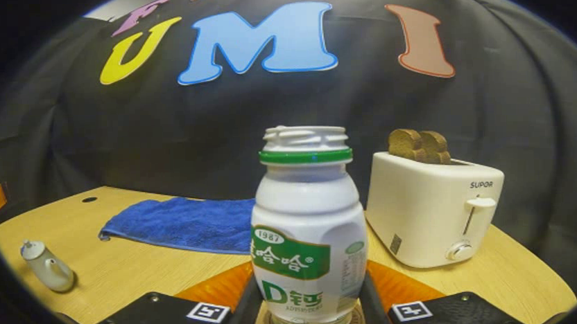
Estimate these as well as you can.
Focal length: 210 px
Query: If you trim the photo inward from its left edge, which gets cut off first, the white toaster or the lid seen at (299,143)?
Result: the lid
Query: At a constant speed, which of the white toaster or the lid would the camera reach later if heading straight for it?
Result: the white toaster
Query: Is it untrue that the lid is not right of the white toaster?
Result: no
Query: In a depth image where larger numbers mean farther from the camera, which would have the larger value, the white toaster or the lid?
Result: the white toaster
